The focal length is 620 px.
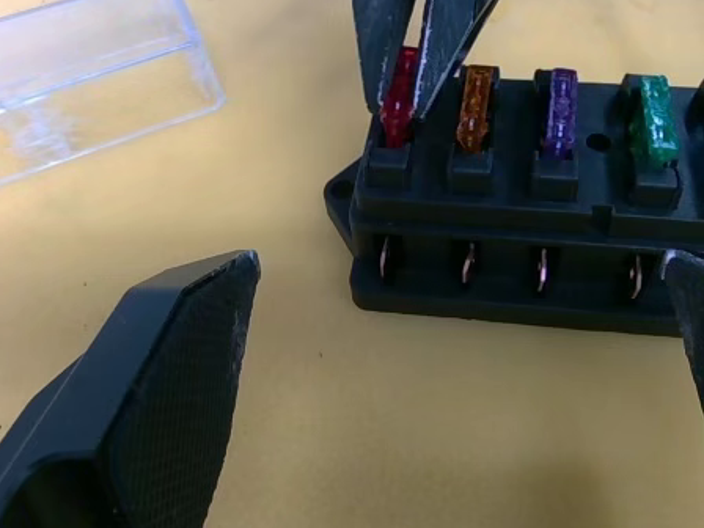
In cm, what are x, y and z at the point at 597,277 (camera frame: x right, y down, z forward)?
(5.1, 0.3, 12.6)

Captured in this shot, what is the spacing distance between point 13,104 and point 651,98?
0.520 feet

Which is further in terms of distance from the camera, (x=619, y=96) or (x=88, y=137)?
(x=88, y=137)

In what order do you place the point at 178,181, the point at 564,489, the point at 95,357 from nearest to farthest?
1. the point at 95,357
2. the point at 564,489
3. the point at 178,181

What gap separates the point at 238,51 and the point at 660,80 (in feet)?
0.39

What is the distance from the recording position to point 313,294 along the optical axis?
13.9 cm

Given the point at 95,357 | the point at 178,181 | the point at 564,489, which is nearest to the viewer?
the point at 95,357

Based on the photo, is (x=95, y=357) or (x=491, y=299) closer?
(x=95, y=357)

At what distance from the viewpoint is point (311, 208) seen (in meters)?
0.15

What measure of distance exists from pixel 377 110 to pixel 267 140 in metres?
0.05

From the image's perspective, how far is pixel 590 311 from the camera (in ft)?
0.41

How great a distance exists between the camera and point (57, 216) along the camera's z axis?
15.8cm

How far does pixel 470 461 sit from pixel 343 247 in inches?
2.18

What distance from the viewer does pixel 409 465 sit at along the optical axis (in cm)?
11.7

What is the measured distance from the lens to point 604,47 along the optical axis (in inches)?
6.74

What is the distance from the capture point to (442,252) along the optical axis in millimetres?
128

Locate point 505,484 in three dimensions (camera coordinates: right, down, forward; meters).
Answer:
(0.028, 0.040, 0.113)

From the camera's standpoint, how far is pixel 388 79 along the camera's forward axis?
118 millimetres

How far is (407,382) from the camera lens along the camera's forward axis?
0.13 m

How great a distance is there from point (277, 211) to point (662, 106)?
89mm

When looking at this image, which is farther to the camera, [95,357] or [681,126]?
[681,126]

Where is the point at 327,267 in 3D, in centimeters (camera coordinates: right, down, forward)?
(-0.5, 0.1, 14.2)
